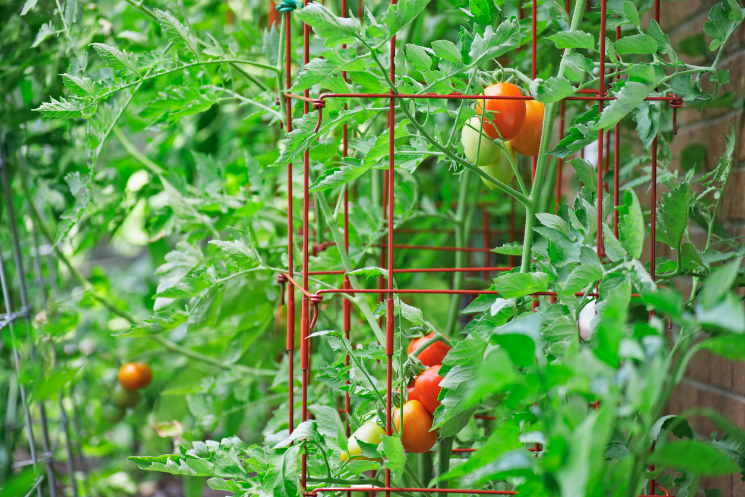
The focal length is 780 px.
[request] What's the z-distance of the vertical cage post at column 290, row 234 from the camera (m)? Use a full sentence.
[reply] The distance between the lens and the vertical cage post at column 290, row 234 is 0.811m.
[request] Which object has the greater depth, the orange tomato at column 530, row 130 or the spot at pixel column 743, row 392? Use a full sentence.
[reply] In this photo, of the orange tomato at column 530, row 130 and the spot at pixel column 743, row 392, the more distant one is the spot at pixel column 743, row 392.
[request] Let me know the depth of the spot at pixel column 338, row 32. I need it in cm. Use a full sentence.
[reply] Looking through the camera, the spot at pixel column 338, row 32 is about 66.8cm away.
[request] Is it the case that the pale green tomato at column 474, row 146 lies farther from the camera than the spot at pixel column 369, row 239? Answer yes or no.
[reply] no
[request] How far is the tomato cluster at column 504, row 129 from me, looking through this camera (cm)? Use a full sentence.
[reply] The range from the camera to the tomato cluster at column 504, row 129 is 79.6cm.
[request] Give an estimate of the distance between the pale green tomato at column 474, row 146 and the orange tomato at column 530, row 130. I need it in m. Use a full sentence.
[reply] A straight line from the pale green tomato at column 474, row 146 to the orange tomato at column 530, row 130 would be 0.063m long.
